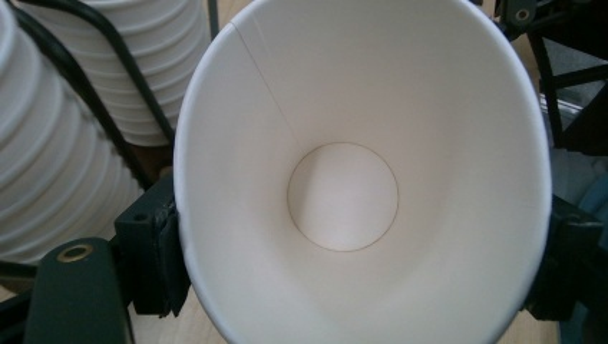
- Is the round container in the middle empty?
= Yes, there is nothing inside it.
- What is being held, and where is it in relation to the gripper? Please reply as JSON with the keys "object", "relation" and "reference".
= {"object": "white cup", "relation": "between", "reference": "the dark gripper jaws"}
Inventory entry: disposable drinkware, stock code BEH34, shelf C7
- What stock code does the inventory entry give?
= BEH34
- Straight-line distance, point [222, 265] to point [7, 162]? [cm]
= 8.5
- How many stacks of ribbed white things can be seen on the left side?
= There are two stacks on the left.
